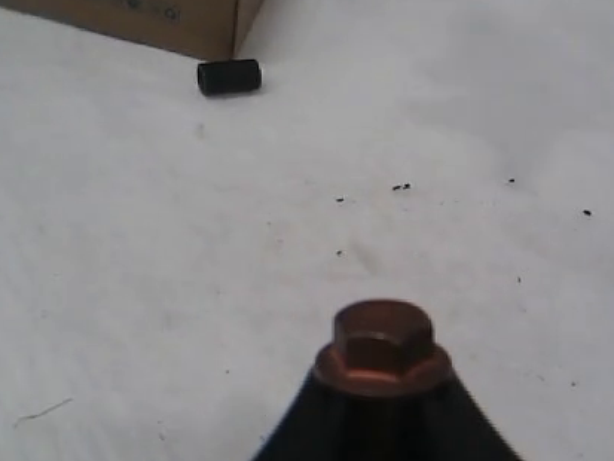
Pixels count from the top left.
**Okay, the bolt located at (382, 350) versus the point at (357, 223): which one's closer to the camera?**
bolt located at (382, 350)

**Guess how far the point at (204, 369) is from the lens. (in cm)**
30

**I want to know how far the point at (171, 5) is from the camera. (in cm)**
41

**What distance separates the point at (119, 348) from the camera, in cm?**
30

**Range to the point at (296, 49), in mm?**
454

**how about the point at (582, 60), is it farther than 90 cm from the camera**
no

